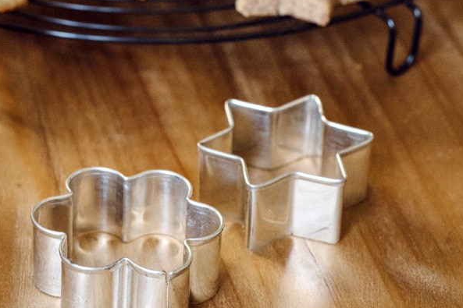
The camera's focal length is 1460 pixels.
What's the distance from my viewpoint to the metal cookie cutter at <126, 252>?
454 millimeters
